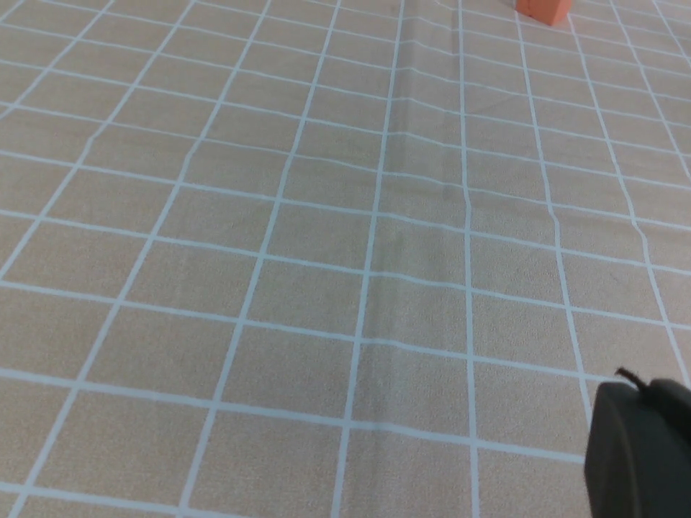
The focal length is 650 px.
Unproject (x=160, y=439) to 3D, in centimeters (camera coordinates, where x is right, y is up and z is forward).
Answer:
(-6.3, -6.2, 22.8)

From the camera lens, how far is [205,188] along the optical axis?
32.8 cm

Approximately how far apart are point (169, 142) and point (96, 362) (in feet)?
0.475

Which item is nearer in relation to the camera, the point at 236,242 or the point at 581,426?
the point at 581,426

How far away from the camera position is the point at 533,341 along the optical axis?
286mm

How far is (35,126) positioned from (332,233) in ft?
0.532

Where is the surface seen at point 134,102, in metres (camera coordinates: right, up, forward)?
(-0.117, 0.087, 0.371)

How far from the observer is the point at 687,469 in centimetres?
8.2

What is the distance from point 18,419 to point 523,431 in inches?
7.15

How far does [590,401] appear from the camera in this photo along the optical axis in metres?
0.267

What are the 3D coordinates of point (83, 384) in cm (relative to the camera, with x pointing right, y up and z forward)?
(-9.3, -4.5, 23.9)

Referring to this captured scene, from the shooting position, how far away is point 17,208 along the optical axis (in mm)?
298

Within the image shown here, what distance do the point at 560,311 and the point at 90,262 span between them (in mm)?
211

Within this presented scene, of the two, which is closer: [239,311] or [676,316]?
[239,311]

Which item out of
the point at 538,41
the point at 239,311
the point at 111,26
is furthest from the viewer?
the point at 538,41

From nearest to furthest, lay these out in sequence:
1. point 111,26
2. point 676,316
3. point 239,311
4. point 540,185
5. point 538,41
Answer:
1. point 239,311
2. point 676,316
3. point 540,185
4. point 111,26
5. point 538,41

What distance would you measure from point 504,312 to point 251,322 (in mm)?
115

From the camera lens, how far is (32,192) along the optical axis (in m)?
0.308

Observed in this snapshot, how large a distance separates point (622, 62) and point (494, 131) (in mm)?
174

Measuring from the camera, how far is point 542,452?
24.4 cm

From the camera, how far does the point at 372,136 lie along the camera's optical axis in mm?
388

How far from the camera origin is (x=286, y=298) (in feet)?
0.927

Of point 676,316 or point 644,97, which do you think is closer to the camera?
point 676,316
